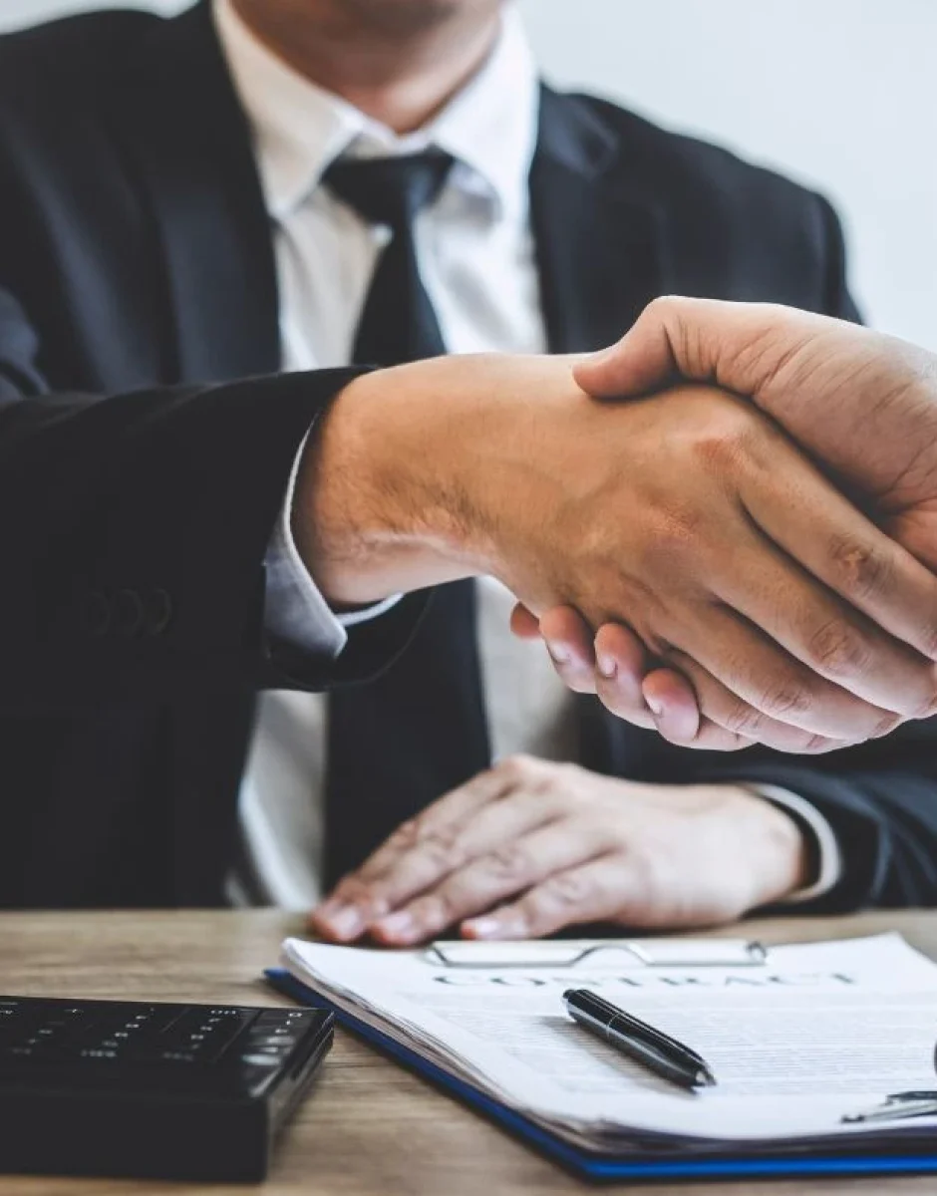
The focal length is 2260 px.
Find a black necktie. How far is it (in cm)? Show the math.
Location: (438, 662)
Edges: (402, 159), (402, 817)
Apparent size = 817 − 159 = 658 px
Actual size ≈ 28.1 cm
Depth = focal length × actual size ÷ apparent size = 2260 × 28.1 ÷ 658 = 96.5 cm
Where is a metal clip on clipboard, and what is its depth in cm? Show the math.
Location: (601, 949)
Edges: (424, 953), (766, 951)
Apparent size = √((766 − 424)² + (953 − 951)²) = 342 px
Actual size ≈ 10.5 cm
Depth = focal length × actual size ÷ apparent size = 2260 × 10.5 ÷ 342 = 69.4 cm
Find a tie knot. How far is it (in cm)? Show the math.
Location: (389, 184)
Edges: (330, 190), (444, 179)
Apparent size = √((444 − 330)² + (190 − 179)²) = 115 px
Actual size ≈ 5.1 cm
Depth = focal length × actual size ÷ apparent size = 2260 × 5.1 ÷ 115 = 100.2 cm
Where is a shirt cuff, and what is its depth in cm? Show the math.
Location: (303, 593)
Edges: (303, 438), (327, 656)
Apparent size = √((327 − 303)² + (656 − 438)²) = 219 px
Actual size ≈ 7.1 cm
Depth = focal length × actual size ÷ apparent size = 2260 × 7.1 ÷ 219 = 73.3 cm
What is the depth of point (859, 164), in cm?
132.3
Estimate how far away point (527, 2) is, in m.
1.274
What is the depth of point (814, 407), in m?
0.580
